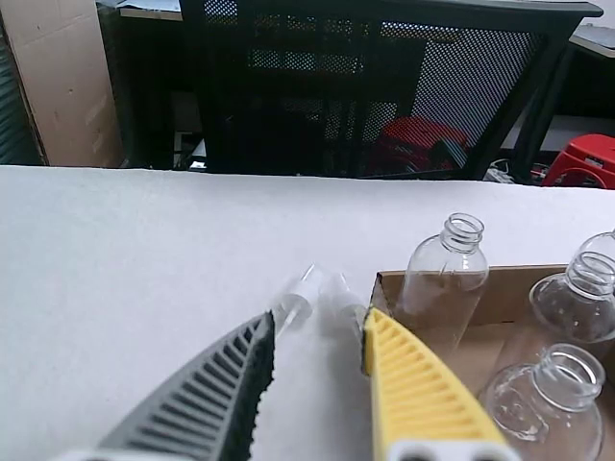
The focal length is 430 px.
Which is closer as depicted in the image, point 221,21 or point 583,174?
point 221,21

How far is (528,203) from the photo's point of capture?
504 millimetres

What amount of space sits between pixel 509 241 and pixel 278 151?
1.256 ft

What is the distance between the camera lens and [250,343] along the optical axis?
0.368ft

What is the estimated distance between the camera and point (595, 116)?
234.3 cm

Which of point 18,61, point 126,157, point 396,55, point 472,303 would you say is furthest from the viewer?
point 126,157

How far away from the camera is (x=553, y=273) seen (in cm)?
31.2

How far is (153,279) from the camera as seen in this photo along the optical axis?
0.352 meters

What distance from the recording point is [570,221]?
47.9cm

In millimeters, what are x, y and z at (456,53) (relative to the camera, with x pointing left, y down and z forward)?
(-189, -228, 557)

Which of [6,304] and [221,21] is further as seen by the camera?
[221,21]

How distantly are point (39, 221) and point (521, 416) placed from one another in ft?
1.378

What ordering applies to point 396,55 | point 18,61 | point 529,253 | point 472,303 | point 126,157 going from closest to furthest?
1. point 472,303
2. point 529,253
3. point 396,55
4. point 18,61
5. point 126,157

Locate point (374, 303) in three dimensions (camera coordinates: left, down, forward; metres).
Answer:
(-0.045, 0.049, 0.296)

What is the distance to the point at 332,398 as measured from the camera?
276mm

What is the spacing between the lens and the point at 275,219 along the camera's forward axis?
437 millimetres

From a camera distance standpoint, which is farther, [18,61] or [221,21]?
[18,61]

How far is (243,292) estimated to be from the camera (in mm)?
348

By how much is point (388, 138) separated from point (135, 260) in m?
0.434

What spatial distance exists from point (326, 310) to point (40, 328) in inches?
8.02

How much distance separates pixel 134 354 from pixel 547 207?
0.455 meters

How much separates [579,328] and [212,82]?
0.554m

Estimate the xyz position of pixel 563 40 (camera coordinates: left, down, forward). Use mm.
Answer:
(-304, -227, 517)
